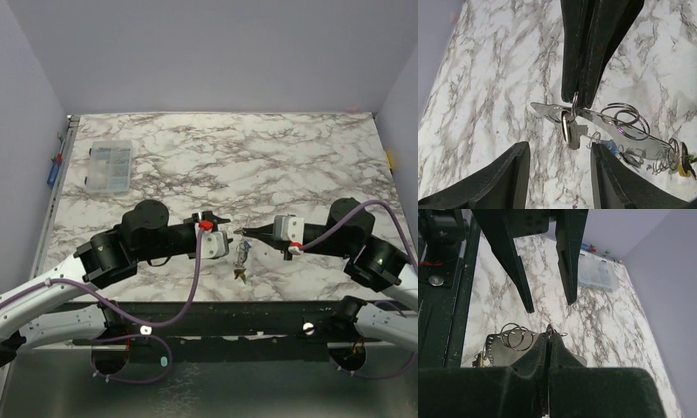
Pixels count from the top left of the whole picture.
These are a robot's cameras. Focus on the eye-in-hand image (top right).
If the gripper moves 35 mm in the direction it points, is it still short of the silver key @ [570, 131], or not? Write 1 for yes and 0 for no. Answer: 0
Could you tell me how far to the left or right the silver key @ [570, 131] is from the fingers? Roughly is fine. Answer: right 6 mm
